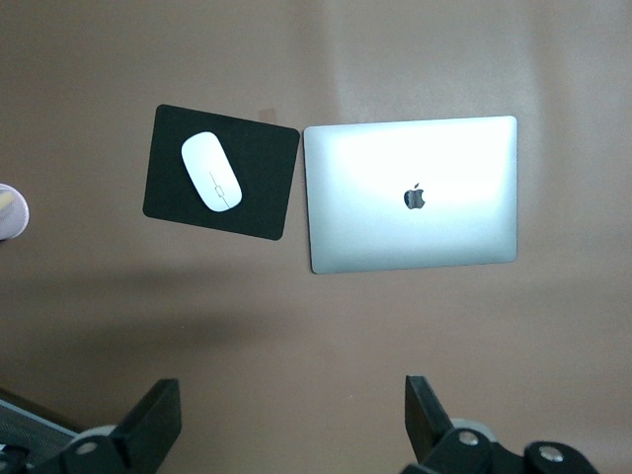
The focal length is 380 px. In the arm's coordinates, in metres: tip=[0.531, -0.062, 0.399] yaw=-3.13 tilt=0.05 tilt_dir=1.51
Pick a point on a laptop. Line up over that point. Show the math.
Laptop: pixel (420, 193)
Spot straight below the gripper: (313, 246)
Error right in the image ≈ 0.155 m
Error up in the image ≈ 0.073 m
Image right, in the arm's axes = (cos(yaw), sin(yaw)) = (cos(-3.13), sin(-3.13)) = (-1.000, -0.012)
Image up, in the arm's axes = (-sin(yaw), cos(yaw)) = (0.012, -1.000)
Move = error right * image right + error up * image up = 0.155 * (-1.000, -0.012) + 0.073 * (0.012, -1.000) = (-0.154, -0.075) m
Target = tip + move = (0.531, -0.062) + (-0.154, -0.075) = (0.377, -0.137) m
Distance to move = sqrt((-0.154)^2 + (-0.075)^2) = 0.171 m
Lined up already (within 0.02 m)? 0.171 >= 0.02, so no
